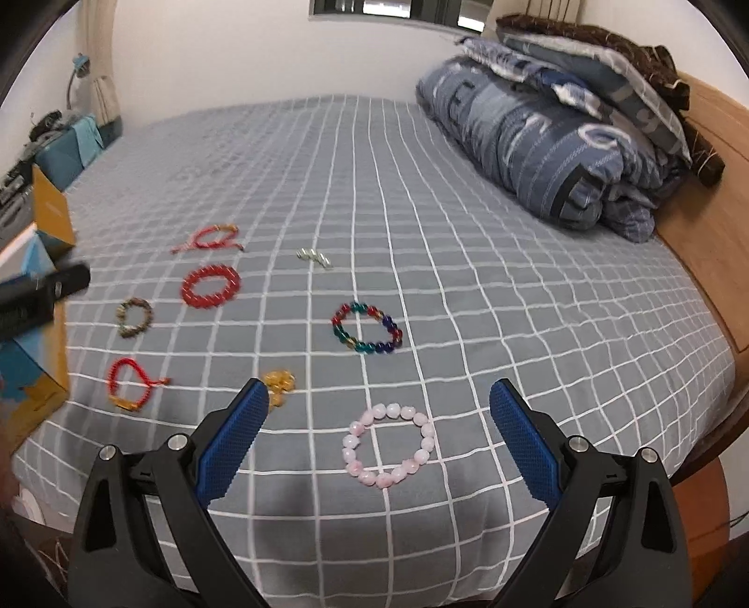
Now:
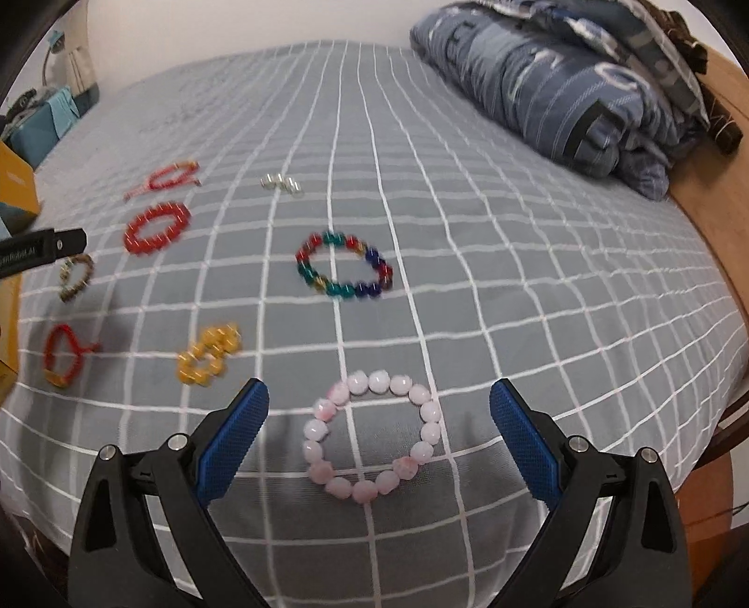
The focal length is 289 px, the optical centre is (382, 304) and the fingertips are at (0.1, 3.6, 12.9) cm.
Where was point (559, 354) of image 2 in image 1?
[525, 392]
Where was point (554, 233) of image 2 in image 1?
[533, 293]
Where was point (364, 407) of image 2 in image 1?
[383, 427]
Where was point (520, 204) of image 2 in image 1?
[505, 271]
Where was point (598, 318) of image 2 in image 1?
[563, 362]
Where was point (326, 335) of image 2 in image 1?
[356, 379]
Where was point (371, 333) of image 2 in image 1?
[388, 378]
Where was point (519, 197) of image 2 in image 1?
[504, 265]
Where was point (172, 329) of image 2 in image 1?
[237, 371]
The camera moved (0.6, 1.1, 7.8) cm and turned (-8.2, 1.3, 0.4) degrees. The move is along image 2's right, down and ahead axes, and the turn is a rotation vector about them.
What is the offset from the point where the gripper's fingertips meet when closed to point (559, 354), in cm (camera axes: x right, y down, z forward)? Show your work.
Match in image 1: (525, 392)
Lens distortion: too large to triangulate
Estimated depth ≈ 17.2 cm
Right of the camera ≈ 12.3 cm
Down from the camera ≈ 3.5 cm
From the fingertips = (right, down, depth) − fingertips = (12.3, 3.5, 17.2) − (0.1, 3.6, 12.9) = (12.2, -0.1, 4.3) cm
Between the fingers? no
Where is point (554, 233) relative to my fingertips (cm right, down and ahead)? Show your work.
Match in image 1: (533, 293)
Lens distortion: too large to triangulate
Estimated depth ≈ 24.5 cm
Right of the camera ≈ 17.2 cm
Down from the camera ≈ -7.1 cm
From the fingertips = (right, down, depth) − fingertips = (17.2, -7.1, 24.5) − (0.1, 3.6, 12.9) = (17.1, -10.7, 11.6) cm
Between the fingers? no
